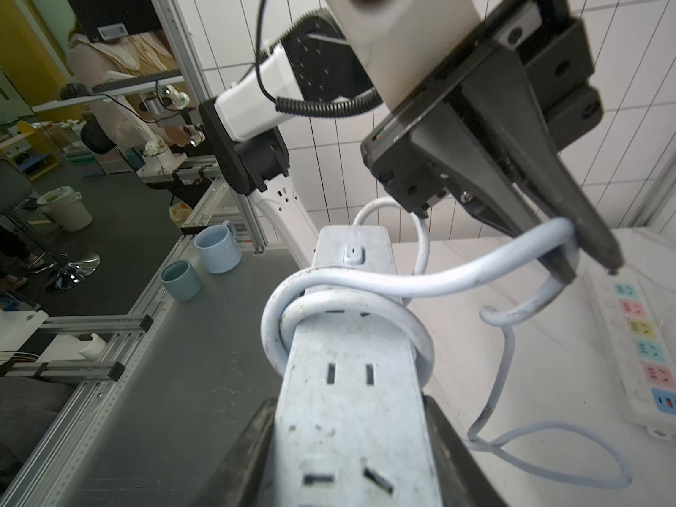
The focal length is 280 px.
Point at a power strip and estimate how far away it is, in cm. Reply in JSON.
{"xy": [652, 396], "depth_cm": 43.0}
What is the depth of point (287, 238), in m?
0.477
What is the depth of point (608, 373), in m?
0.487
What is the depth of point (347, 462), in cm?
7.0
